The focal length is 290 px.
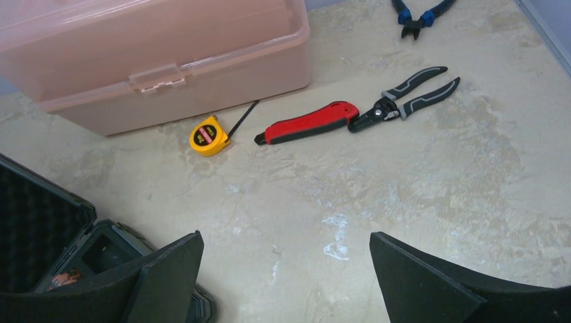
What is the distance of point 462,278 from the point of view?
7.9cm

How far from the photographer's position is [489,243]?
0.33 meters

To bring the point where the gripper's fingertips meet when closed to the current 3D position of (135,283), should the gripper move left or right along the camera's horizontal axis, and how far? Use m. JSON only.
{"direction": "left", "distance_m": 0.041}

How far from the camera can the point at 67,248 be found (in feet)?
1.28

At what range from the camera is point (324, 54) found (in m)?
0.51

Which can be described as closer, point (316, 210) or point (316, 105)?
point (316, 210)

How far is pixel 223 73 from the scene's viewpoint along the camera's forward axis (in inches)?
16.24

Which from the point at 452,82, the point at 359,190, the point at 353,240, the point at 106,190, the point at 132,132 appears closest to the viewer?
the point at 353,240

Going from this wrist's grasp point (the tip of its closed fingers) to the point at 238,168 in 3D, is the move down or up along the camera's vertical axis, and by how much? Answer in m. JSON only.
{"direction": "up", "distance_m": 0.031}

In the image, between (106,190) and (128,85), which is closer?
(128,85)

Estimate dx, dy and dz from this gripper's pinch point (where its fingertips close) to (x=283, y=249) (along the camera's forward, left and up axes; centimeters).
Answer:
(23.5, 0.7, -7.4)

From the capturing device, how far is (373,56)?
1.586ft

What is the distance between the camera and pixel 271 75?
434 millimetres

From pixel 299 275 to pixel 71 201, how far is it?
323 millimetres

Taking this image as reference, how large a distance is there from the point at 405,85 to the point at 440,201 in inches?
7.12

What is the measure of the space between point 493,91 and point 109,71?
53.6 centimetres

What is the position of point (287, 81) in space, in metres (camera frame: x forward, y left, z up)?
(0.454, 0.005, 0.131)

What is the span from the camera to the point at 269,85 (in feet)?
1.50

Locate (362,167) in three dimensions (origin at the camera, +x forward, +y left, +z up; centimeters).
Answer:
(40.6, -10.0, -0.3)

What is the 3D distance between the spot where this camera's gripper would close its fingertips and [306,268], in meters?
0.24

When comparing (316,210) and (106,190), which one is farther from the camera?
(106,190)

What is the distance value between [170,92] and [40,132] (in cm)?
36.7

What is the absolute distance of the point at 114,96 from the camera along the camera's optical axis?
42.3 centimetres

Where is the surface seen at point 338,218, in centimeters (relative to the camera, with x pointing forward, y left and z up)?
(38.3, -6.2, -7.0)

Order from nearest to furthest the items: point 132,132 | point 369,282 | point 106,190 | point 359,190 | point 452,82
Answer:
point 369,282, point 359,190, point 452,82, point 106,190, point 132,132

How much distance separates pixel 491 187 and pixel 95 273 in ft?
1.68

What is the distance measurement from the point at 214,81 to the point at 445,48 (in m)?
0.36
